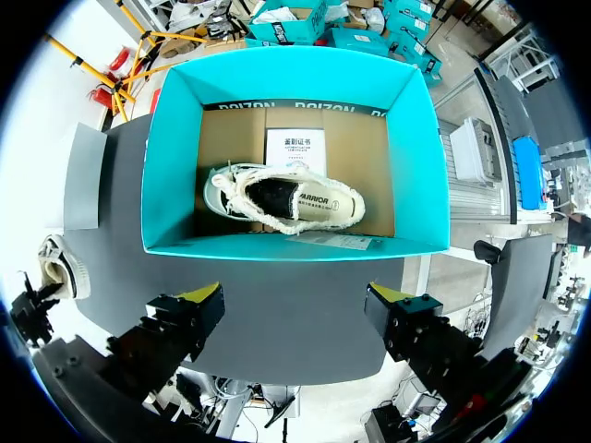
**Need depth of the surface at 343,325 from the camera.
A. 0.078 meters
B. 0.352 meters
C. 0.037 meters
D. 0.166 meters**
B. 0.352 meters

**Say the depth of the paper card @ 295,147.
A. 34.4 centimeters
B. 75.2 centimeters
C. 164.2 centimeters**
A. 34.4 centimeters

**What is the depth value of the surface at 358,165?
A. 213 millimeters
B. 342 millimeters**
B. 342 millimeters

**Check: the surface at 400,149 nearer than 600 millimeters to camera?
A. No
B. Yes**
B. Yes

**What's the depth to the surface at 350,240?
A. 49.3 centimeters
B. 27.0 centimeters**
B. 27.0 centimeters

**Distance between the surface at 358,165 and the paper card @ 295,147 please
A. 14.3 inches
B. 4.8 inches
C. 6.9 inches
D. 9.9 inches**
B. 4.8 inches

